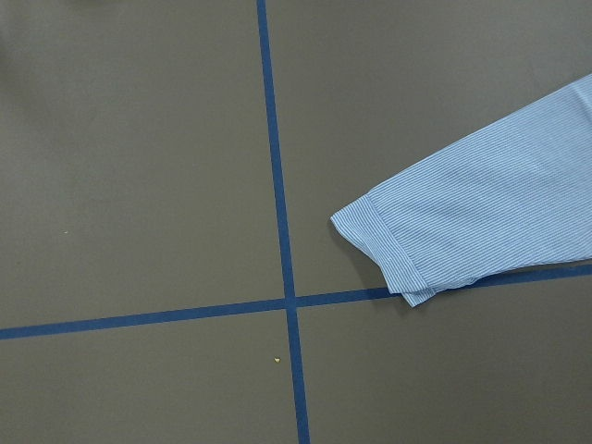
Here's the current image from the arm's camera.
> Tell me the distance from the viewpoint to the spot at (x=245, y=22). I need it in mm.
488 mm, roughly.
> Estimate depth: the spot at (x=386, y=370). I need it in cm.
Depth: 38.8 cm.
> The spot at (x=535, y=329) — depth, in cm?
Estimated at 39.0 cm.
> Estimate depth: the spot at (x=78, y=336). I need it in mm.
Roughly 410 mm from the viewpoint.
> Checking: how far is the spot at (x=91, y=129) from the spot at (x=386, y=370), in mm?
I'd say 391 mm.
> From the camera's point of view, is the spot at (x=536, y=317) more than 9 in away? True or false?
True
